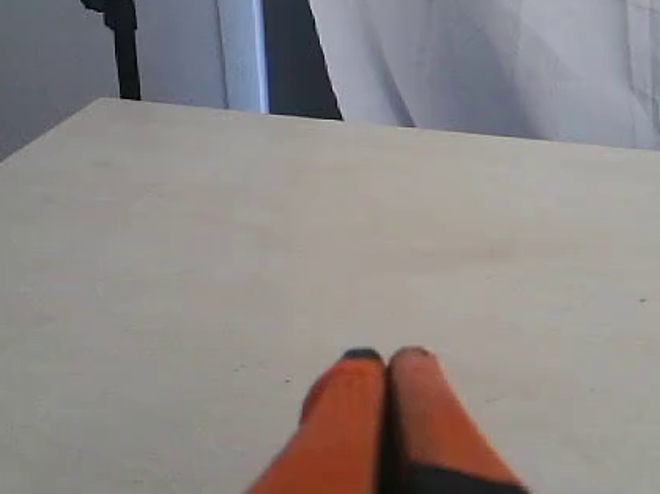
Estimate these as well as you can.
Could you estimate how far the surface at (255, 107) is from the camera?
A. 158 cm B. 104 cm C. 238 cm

B. 104 cm

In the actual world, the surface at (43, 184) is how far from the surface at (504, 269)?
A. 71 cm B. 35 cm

B. 35 cm

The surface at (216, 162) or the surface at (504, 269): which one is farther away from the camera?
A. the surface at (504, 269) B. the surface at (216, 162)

B. the surface at (216, 162)

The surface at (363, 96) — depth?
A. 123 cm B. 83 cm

B. 83 cm

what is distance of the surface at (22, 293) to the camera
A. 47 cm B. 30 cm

A. 47 cm

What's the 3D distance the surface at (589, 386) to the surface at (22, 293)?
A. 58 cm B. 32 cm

B. 32 cm

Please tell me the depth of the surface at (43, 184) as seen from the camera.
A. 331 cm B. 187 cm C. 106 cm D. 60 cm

D. 60 cm

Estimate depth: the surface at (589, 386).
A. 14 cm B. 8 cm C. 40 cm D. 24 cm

C. 40 cm

